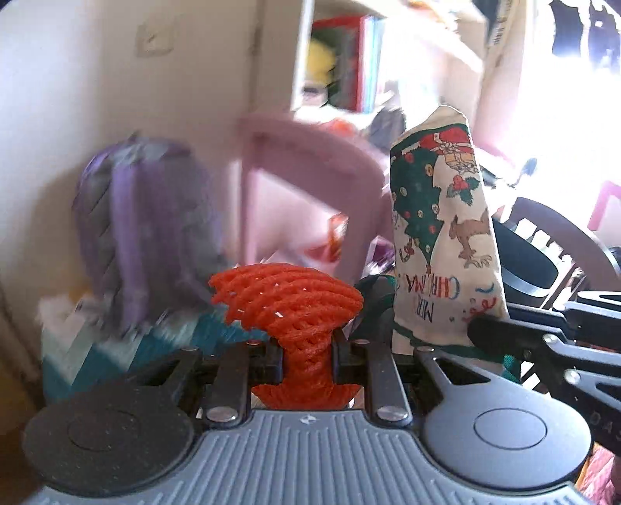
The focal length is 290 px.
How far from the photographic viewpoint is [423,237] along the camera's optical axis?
0.174 m

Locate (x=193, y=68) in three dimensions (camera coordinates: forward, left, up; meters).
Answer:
(0.582, 0.285, 0.479)

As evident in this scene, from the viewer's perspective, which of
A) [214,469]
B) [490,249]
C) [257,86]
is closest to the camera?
[214,469]

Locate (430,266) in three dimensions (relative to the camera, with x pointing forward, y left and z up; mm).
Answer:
(169, -77, -6)

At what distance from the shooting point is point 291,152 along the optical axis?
2.087 feet

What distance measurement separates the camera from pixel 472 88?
108.7 cm

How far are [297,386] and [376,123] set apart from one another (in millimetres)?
626

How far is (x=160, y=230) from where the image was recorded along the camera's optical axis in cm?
58.6

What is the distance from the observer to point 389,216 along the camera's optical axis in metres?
0.479

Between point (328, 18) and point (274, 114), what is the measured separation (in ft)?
1.259

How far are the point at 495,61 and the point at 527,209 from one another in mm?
1004

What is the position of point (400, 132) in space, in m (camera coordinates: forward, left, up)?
(0.564, -0.203, 0.269)

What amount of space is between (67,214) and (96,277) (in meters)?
0.198

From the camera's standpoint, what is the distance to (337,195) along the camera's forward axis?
549 mm

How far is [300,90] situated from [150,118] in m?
0.377

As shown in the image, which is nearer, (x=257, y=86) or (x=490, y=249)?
(x=490, y=249)

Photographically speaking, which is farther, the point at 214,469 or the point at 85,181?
the point at 85,181

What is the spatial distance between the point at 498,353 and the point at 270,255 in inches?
37.09

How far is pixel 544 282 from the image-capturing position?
0.363 metres

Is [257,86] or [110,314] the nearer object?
[110,314]

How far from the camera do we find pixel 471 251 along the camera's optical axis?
0.145 m

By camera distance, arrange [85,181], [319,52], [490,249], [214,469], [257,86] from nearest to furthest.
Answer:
[214,469] < [490,249] < [85,181] < [319,52] < [257,86]

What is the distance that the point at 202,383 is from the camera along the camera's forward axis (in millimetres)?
81
